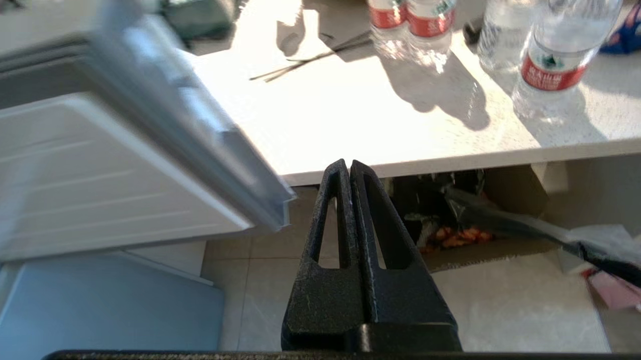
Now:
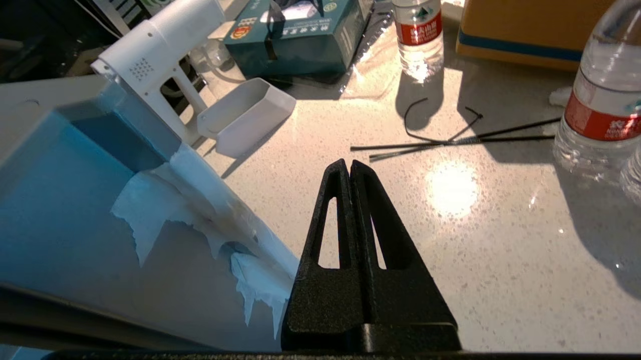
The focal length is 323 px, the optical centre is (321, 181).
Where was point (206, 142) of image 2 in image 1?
hidden
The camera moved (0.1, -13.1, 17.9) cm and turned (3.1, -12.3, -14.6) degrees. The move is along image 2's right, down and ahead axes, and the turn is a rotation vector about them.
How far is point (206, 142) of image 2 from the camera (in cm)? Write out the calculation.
Match in image 1: hidden, so can't triangulate
Depth by eye ~ 57.9 cm
